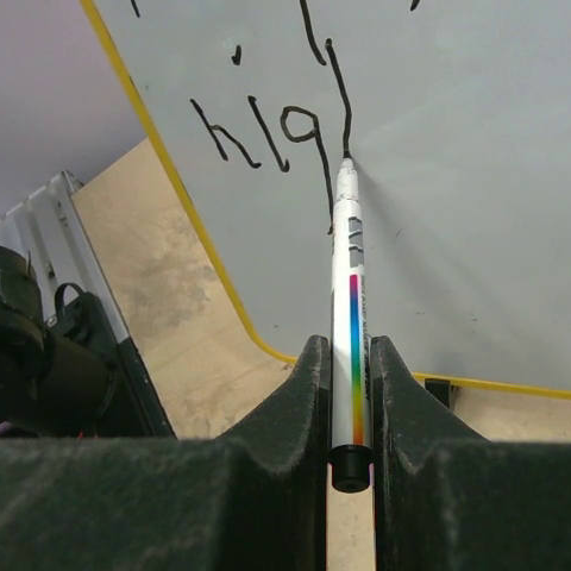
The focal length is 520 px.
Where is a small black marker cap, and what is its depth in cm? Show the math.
Position in the image: (350, 457)
Endpoints: (350, 445), (350, 493)
Span in pixels = 493 - 445 = 48 px
Actual span ≈ 1.0 cm
Depth = focal length * actual span / span in pixels = 520 * 1.0 / 48 = 10.8 cm
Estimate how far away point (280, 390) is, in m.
0.102
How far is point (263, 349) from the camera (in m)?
0.327
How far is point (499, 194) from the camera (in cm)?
20.0
